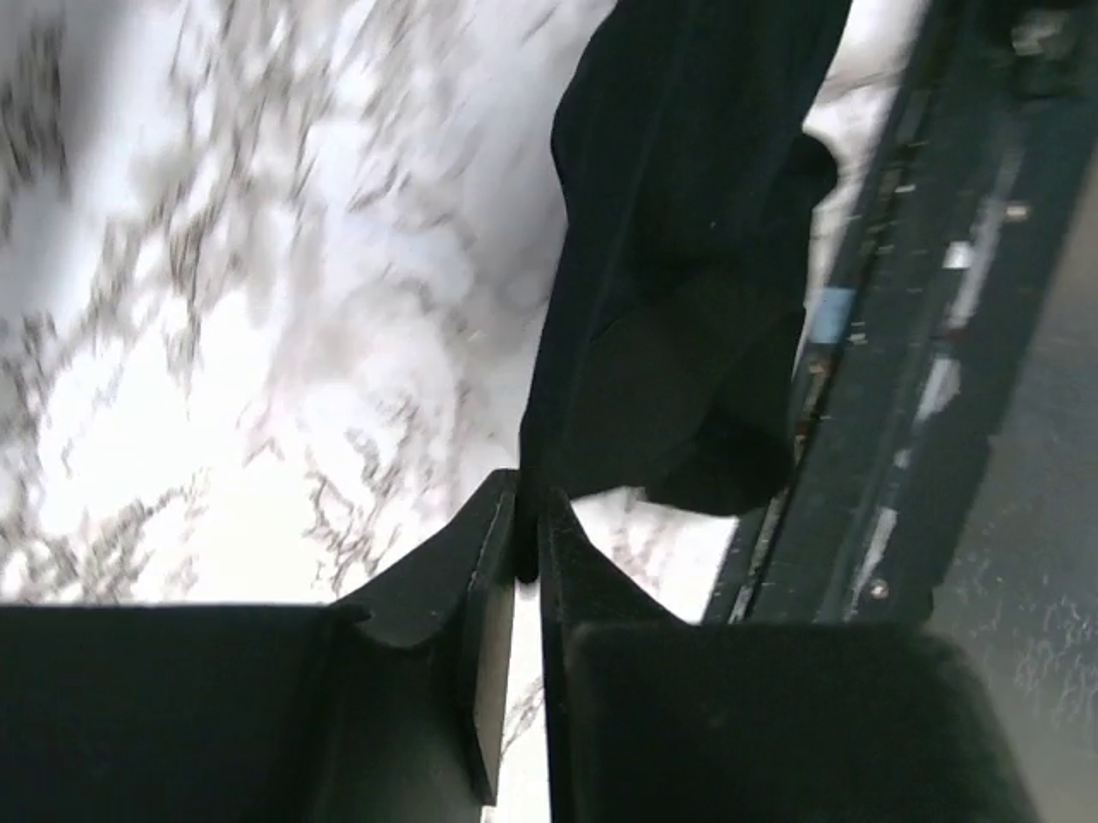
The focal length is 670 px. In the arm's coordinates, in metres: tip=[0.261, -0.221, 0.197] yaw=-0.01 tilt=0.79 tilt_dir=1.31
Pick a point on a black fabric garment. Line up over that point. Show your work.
Black fabric garment: at (676, 412)
Where the gripper would land: (448, 413)
Error right in the image ~ 0.114 m
Error up in the image ~ -0.001 m
Image right, in the arm's axes = (cos(yaw), sin(yaw)) = (cos(-0.01), sin(-0.01)) = (1.000, -0.010)
Image up, in the arm's axes = (-sin(yaw), cos(yaw)) = (0.010, 1.000)
Move = error right * image right + error up * image up = 0.114 * (1.000, -0.010) + (-0.001) * (0.010, 1.000) = (0.114, -0.002) m
Target = tip + move = (0.261, -0.221) + (0.114, -0.002) = (0.375, -0.223) m
Distance to move = sqrt(0.114**2 + (-0.002)**2) = 0.114 m
Lined up to begin with (within 0.02 m)? 0.114 >= 0.02, so no
